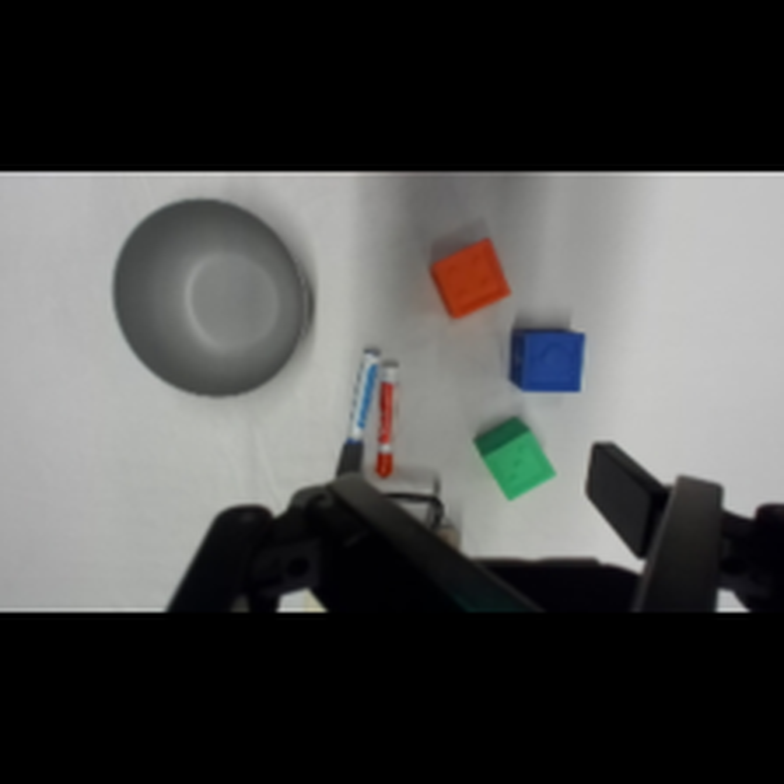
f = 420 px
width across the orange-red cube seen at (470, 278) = 5.2 centimetres
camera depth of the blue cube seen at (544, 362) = 38.9 centimetres
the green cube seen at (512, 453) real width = 5.0 centimetres
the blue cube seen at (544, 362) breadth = 6.2 centimetres
